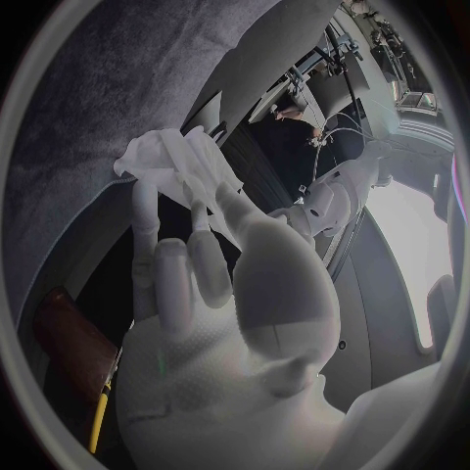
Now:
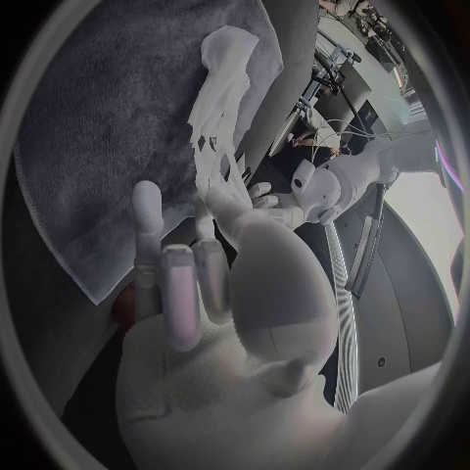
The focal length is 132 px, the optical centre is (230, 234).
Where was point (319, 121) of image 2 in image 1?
[308, 100]
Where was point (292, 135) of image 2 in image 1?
[275, 107]
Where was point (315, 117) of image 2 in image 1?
[305, 95]
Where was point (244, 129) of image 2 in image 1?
[228, 43]
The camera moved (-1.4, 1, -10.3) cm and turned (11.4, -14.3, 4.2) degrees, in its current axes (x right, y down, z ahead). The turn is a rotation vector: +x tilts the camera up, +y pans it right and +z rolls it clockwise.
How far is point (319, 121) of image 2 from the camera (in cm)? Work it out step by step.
Same point in image 1: (308, 100)
Lens distortion: too large to triangulate
Depth by eye ≈ 88.9 cm
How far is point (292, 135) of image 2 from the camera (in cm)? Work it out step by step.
Same point in image 1: (275, 107)
Lens distortion: too large to triangulate
Depth by eye ≈ 145.6 cm
